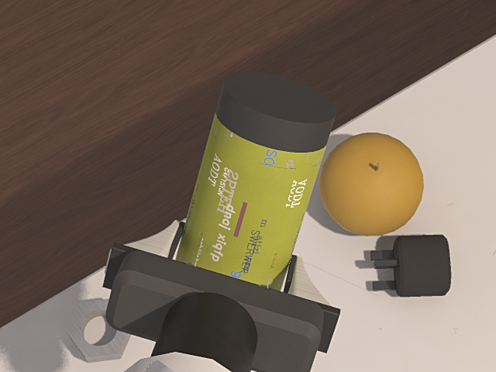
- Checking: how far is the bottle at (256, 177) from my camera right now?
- 0.60 metres
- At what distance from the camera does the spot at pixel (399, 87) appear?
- 1.66 metres
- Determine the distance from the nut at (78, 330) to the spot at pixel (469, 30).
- 0.93 metres
